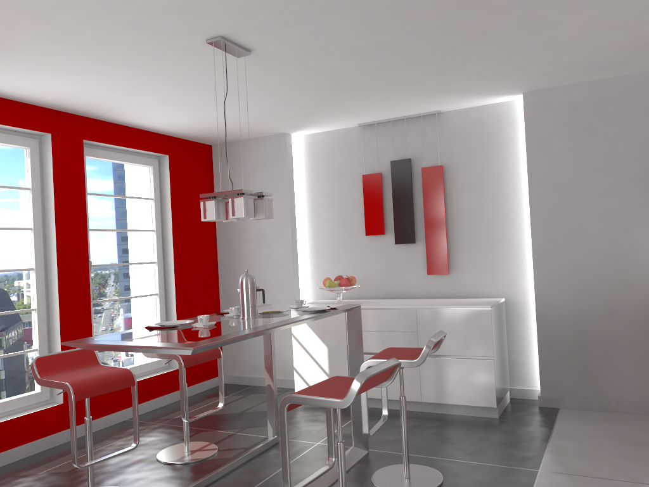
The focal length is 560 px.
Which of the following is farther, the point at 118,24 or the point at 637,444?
the point at 637,444

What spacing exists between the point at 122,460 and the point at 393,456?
187cm

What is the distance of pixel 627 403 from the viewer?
432 cm

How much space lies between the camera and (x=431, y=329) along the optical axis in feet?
15.0

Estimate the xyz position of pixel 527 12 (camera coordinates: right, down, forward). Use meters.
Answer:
(1.10, -1.25, 3.06)

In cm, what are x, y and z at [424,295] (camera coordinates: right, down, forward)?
(95, 49, 529)

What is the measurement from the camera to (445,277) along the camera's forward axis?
520 centimetres

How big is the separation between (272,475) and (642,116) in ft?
12.2

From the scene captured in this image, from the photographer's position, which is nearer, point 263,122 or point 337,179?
point 263,122

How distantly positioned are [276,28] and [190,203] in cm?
303

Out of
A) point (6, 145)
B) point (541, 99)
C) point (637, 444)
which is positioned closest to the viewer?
point (637, 444)

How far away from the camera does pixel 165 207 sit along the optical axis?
5.58 m

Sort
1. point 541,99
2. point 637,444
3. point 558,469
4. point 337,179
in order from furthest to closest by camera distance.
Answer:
point 337,179
point 541,99
point 637,444
point 558,469

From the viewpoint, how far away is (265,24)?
3023 millimetres

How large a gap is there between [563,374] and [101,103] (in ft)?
13.9

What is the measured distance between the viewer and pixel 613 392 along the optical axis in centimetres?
438

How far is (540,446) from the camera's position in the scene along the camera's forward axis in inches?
146

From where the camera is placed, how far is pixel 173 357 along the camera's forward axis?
3.74 m

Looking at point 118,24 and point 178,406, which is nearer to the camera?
point 118,24

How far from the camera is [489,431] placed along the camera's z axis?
408 centimetres

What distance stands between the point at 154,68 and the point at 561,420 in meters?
3.84

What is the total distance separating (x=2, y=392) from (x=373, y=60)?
11.5ft

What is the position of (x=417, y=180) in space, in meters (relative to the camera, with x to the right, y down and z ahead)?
(0.88, -0.60, 5.31)
